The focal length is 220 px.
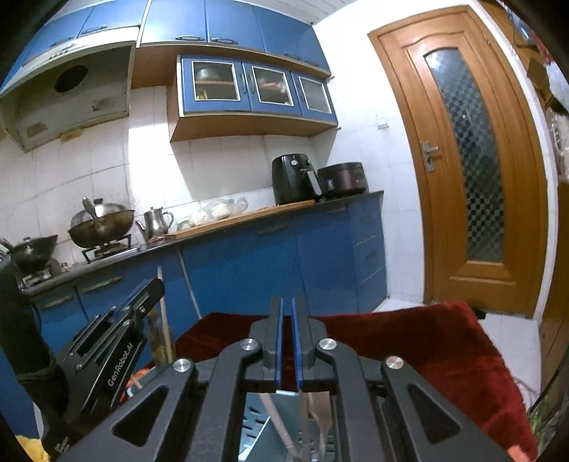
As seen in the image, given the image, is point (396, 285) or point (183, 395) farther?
point (396, 285)

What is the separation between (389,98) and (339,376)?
1511mm

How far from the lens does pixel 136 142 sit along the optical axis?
34.50 inches

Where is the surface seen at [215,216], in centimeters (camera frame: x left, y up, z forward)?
(29.8, 13.0, 89.3)

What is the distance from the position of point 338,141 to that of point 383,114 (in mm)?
422

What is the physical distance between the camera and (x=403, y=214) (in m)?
1.24

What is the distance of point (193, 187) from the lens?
3.634 ft

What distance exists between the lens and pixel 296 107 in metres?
1.13

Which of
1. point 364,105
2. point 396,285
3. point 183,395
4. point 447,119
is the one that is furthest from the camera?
point 396,285

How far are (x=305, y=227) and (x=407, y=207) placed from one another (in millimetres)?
746

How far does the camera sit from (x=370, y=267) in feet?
4.26

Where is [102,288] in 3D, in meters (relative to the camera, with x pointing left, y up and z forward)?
(0.542, -0.124, 0.472)

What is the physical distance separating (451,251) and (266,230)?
108.8 cm

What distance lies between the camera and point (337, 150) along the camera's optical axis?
1473 millimetres

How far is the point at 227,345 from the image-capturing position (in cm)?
36.2

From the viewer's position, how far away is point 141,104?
84.9cm

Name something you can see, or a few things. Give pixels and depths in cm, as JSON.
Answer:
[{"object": "chopstick", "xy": [164, 320], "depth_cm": 17.9}, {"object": "red cloth", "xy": [427, 341], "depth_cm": 24.8}]

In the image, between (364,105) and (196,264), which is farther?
(364,105)
